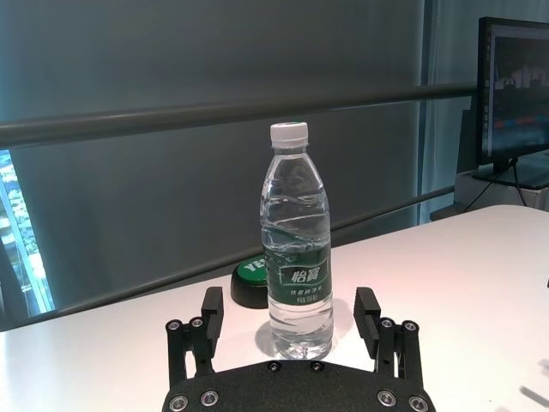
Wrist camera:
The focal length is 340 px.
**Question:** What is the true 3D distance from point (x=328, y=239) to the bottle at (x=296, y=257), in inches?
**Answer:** 1.4 inches

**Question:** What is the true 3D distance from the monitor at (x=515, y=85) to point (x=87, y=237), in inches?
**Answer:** 47.4 inches

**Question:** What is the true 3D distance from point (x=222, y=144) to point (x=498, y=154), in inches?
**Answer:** 30.6 inches

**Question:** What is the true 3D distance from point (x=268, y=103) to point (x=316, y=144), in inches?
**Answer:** 16.7 inches

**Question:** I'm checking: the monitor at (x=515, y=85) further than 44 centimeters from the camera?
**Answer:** yes

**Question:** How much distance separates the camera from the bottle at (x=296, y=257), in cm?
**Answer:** 28.9 centimeters

